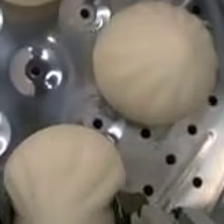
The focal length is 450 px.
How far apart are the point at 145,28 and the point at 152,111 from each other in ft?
0.152

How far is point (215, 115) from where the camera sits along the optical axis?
0.983 feet

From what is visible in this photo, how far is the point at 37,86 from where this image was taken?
0.277 m

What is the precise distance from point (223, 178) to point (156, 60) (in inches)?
3.76

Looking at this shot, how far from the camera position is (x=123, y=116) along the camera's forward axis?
0.942 feet

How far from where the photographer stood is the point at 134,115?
0.266 m

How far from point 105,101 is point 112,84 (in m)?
0.032

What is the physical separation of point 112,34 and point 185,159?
95mm

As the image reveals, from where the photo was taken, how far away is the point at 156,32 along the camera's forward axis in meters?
0.251

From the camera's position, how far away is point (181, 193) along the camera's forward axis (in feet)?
0.962

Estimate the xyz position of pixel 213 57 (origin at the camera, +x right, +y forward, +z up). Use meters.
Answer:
(0.056, 0.266, 0.031)

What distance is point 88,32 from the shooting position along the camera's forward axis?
0.287m

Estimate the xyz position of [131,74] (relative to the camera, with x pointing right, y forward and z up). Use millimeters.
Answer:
(10, 250, 20)

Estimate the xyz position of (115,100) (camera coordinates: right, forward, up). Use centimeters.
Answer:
(0.1, 26.3, 0.7)

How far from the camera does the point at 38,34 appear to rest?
0.919 ft

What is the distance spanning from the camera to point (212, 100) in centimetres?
30.4
